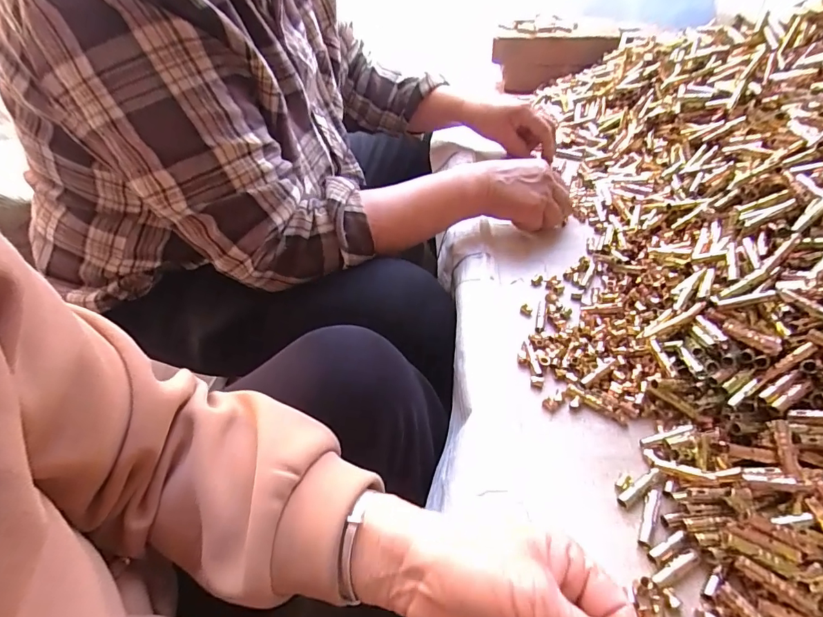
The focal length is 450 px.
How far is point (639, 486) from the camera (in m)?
0.320
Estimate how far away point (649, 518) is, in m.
0.306
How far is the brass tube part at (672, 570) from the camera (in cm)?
28.5
